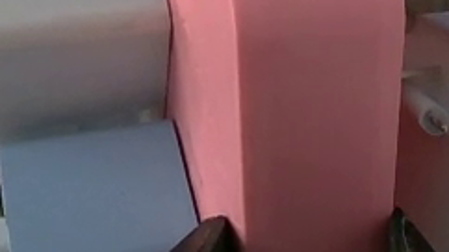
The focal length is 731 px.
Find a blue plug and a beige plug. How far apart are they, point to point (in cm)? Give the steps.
Blue plug: pixel (88, 214), depth ~ 17.0 cm
Beige plug: pixel (32, 37), depth ~ 15.5 cm
Offset in the image plane ~ 4.0 cm
Depth offset = 17.0 - 15.5 = 1.5 cm
Straight-line distance = sqrt(offset in the image plane**2 + depth offset**2) = sqrt(4.0**2 + 1.5**2) = 4.3 cm
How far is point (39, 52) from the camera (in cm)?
15.9
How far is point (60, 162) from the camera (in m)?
0.175
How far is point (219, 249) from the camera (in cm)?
12.9
